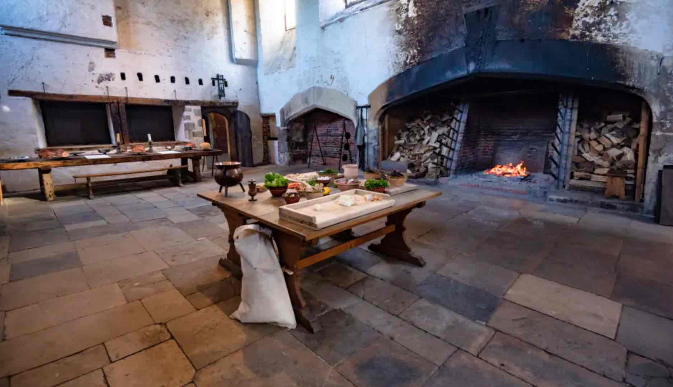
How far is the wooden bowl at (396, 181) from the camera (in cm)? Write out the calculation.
Endpoints: (387, 178), (406, 179)
Real size ~ 18.4 cm
Size in the image = sqrt((406 - 387)**2 + (179 - 178)**2) = 19 px
Focal length ~ 330 px
Depth = focal length * real size / size in the image = 330 * 18.4 / 19 = 319.6 cm
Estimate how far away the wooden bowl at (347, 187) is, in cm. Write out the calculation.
Endpoints: (337, 186), (359, 186)
Real size ~ 19.7 cm
Size in the image = 359 - 337 = 22 px
Depth = focal length * real size / size in the image = 330 * 19.7 / 22 = 295.5 cm
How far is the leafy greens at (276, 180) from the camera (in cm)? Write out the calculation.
Endpoints: (263, 180), (288, 180)
Real size ~ 21.3 cm
Size in the image = 288 - 263 = 25 px
Depth = focal length * real size / size in the image = 330 * 21.3 / 25 = 281.2 cm
